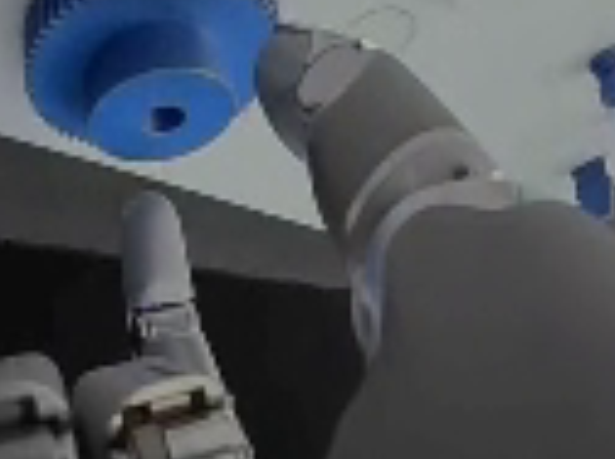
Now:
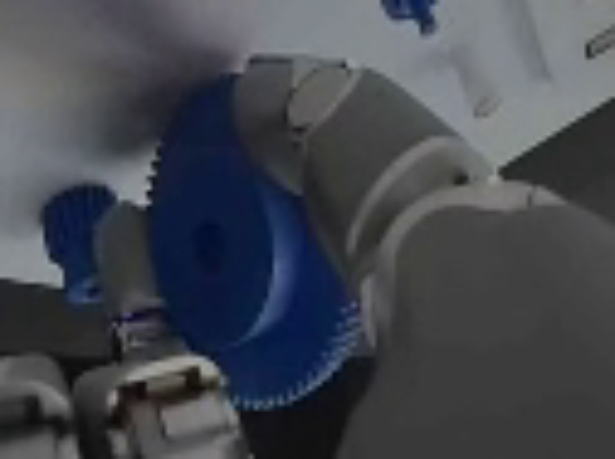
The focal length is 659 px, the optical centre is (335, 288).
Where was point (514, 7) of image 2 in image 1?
out of view
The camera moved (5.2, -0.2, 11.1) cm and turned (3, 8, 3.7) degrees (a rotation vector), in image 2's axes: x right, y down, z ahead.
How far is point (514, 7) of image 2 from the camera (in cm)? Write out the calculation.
In image 1: out of view, so can't triangulate
Estimated depth ≈ 17.2 cm
